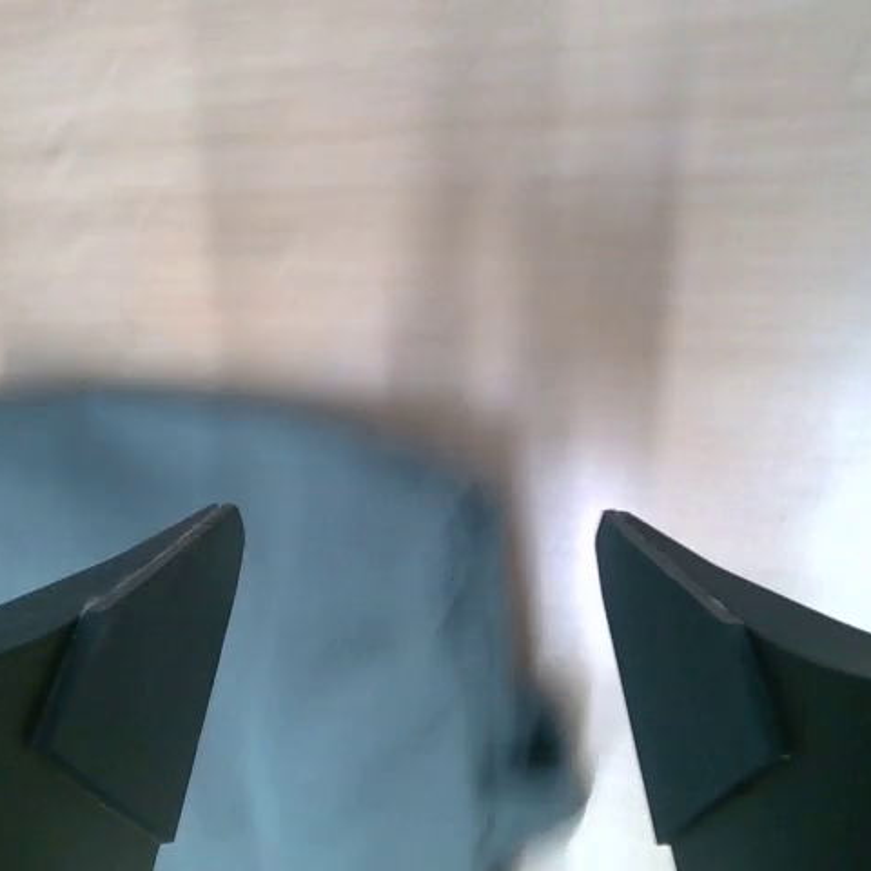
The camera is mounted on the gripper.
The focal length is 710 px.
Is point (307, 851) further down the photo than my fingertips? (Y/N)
Y

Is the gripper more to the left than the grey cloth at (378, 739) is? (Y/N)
N

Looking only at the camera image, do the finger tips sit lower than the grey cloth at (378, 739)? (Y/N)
N

